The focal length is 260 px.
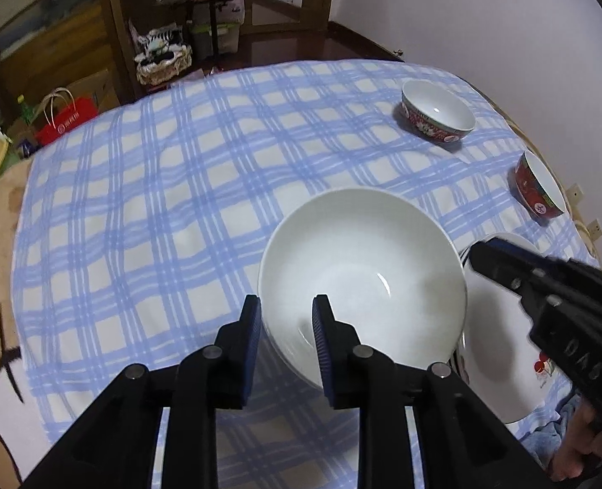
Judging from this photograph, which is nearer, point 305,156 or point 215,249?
point 215,249

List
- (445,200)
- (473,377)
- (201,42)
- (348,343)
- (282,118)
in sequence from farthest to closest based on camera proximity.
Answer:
(201,42)
(282,118)
(445,200)
(473,377)
(348,343)

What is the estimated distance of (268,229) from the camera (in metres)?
0.218

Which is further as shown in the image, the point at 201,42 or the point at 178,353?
the point at 201,42

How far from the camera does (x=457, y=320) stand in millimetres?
142

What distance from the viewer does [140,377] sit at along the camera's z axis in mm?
59

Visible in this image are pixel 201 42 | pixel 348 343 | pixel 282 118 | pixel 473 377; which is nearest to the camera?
pixel 348 343

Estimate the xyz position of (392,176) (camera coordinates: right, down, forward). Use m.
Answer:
(0.095, -0.070, 0.248)

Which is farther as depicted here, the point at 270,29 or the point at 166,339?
the point at 270,29

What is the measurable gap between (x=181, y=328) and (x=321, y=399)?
0.116 m

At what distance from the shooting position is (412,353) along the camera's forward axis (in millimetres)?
151

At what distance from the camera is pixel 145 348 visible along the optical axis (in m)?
0.164

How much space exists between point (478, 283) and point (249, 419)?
229mm

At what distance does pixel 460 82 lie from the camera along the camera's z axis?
0.426 metres

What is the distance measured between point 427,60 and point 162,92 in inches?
60.39

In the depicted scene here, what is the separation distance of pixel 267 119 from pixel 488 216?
291 mm

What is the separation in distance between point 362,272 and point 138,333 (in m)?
0.183

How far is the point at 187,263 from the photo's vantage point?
0.199m

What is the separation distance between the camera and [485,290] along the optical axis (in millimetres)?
204

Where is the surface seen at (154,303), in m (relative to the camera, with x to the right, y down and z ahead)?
(-0.116, 0.048, 0.180)

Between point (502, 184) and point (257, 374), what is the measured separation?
385 millimetres

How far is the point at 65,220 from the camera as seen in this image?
19.2 cm

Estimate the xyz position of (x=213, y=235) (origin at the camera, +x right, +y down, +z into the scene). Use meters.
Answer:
(-0.074, -0.008, 0.212)
